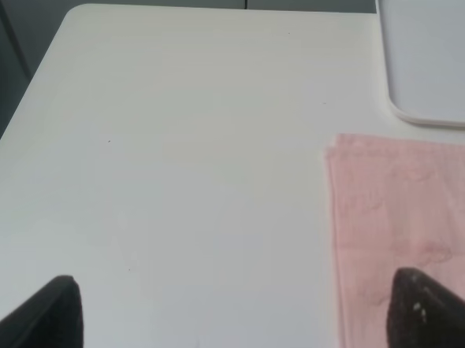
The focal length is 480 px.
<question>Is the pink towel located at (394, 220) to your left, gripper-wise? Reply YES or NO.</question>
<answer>NO</answer>
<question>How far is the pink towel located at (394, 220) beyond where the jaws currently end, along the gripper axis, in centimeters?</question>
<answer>25.0</answer>
